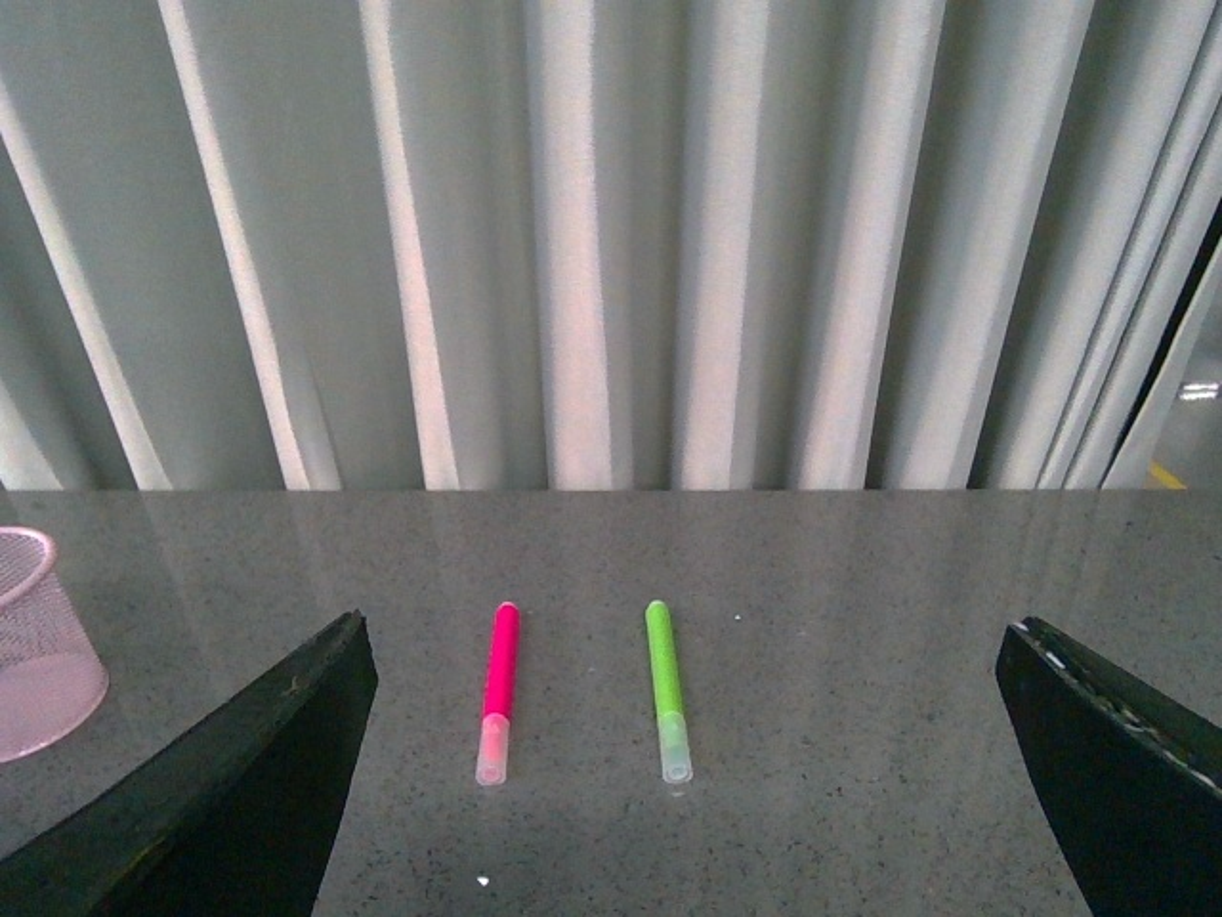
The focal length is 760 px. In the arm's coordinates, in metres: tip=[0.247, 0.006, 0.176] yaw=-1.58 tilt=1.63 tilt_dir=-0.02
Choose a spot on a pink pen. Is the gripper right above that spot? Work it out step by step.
Pink pen: pixel (499, 692)
Going straight down, the gripper lands: below the picture
Error right in the picture ≈ -0.079 m
Error up in the picture ≈ 0.256 m
Picture right, in the arm's axes = (cos(yaw), sin(yaw)) = (cos(-1.58), sin(-1.58)) = (-0.009, -1.000)
Picture up, in the arm's axes = (-sin(yaw), cos(yaw)) = (1.000, -0.009)
Move = error right × picture right + error up × picture up = -0.079 × (-0.009, -1.000) + 0.256 × (1.000, -0.009) = (0.257, 0.077) m
New position = tip + move = (0.247, 0.006) + (0.257, 0.077) = (0.504, 0.083) m
Length of the move = √(0.257² + 0.077²) = 0.268 m
Lined up (within 0.02 m)? 0.268 ≥ 0.02, so no
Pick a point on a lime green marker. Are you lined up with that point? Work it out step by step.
Lime green marker: pixel (669, 698)
Going straight down, the gripper lands: below the picture
Error right in the picture ≈ 0.020 m
Error up in the picture ≈ 0.253 m
Picture right, in the arm's axes = (cos(yaw), sin(yaw)) = (cos(-1.58), sin(-1.58)) = (-0.009, -1.000)
Picture up, in the arm's axes = (-sin(yaw), cos(yaw)) = (1.000, -0.009)
Move = error right × picture right + error up × picture up = 0.020 × (-0.009, -1.000) + 0.253 × (1.000, -0.009) = (0.253, -0.022) m
New position = tip + move = (0.247, 0.006) + (0.253, -0.022) = (0.500, -0.016) m
Length of the move = √(0.253² + (-0.022)²) = 0.254 m
Lined up (within 0.02 m)? 0.254 ≥ 0.02, so no
